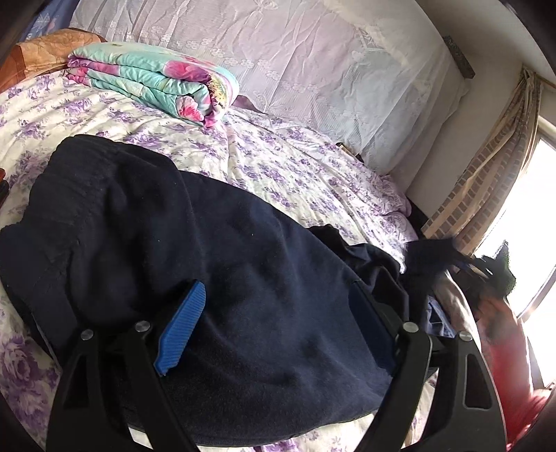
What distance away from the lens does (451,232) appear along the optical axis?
742mm

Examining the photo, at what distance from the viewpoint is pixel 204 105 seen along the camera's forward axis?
35.4cm

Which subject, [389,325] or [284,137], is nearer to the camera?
[389,325]

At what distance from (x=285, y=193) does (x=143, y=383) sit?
1.215ft

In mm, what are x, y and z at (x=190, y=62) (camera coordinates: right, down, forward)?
(-213, -415, 385)

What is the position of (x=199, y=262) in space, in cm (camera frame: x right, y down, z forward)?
(-4.6, 2.1, 12.3)

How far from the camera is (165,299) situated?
0.093 metres

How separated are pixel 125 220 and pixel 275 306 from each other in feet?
0.370

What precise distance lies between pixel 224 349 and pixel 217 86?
0.424m

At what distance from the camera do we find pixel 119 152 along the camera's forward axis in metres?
0.109

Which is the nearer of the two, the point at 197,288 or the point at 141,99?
the point at 197,288

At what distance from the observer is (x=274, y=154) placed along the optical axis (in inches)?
22.51

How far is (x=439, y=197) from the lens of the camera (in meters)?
0.927

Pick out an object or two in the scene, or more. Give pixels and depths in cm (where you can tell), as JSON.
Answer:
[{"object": "floral bedsheet", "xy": [285, 156]}, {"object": "folded floral quilt", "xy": [156, 80], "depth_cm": 29.8}]

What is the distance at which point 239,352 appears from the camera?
0.102 metres

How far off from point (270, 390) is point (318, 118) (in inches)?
34.64

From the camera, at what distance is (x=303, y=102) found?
0.735 meters

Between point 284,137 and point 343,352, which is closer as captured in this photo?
point 343,352
